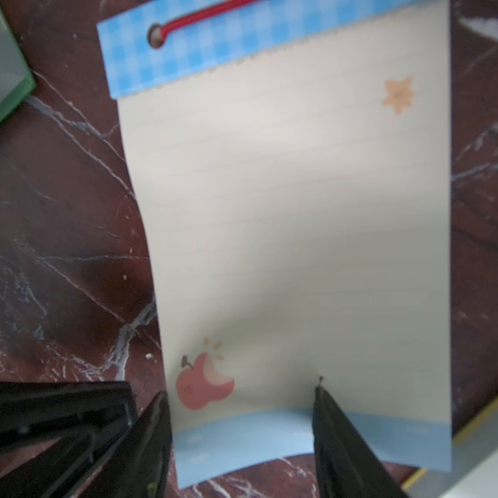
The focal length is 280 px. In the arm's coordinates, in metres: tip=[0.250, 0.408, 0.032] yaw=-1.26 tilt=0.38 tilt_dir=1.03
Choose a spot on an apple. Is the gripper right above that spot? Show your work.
Apple: pixel (203, 386)
Spot straight below the gripper: (244, 396)
Error right in the image ≈ -0.015 m
Error up in the image ≈ 0.002 m
Image right, in the arm's axes = (cos(yaw), sin(yaw)) = (cos(-1.26), sin(-1.26)) = (0.306, -0.952)
Image up, in the arm's axes = (-sin(yaw), cos(yaw)) = (0.952, 0.306)
Move = error right * image right + error up * image up = -0.015 * (0.306, -0.952) + 0.002 * (0.952, 0.306) = (-0.003, 0.015) m
Goal = tip + move = (0.250, 0.408) + (-0.003, 0.015) = (0.247, 0.423) m
Distance to move = sqrt((-0.003)^2 + 0.015^2) = 0.015 m
Lined up (within 0.02 m)? 0.015 < 0.02, so yes
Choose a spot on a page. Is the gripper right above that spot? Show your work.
Page: pixel (289, 156)
Spot straight below the gripper: (244, 396)
Error right in the image ≈ 0.013 m
Error up in the image ≈ 0.076 m
Image right, in the arm's axes = (cos(yaw), sin(yaw)) = (cos(-1.26), sin(-1.26)) = (0.306, -0.952)
Image up, in the arm's axes = (-sin(yaw), cos(yaw)) = (0.952, 0.306)
Move = error right * image right + error up * image up = 0.013 * (0.306, -0.952) + 0.076 * (0.952, 0.306) = (0.076, 0.011) m
Goal = tip + move = (0.250, 0.408) + (0.076, 0.011) = (0.326, 0.419) m
Distance to move = sqrt(0.076^2 + 0.011^2) = 0.077 m
Lined up (within 0.02 m)? 0.077 >= 0.02, so no
